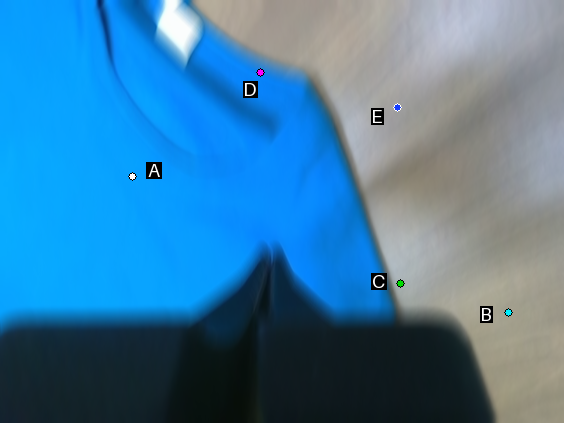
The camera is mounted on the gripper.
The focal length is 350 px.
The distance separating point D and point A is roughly 135 millimetres.
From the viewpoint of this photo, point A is 261 millimetres away.
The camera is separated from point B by 176 millimetres.
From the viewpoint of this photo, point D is 188 millimetres away.
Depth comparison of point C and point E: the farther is point C.
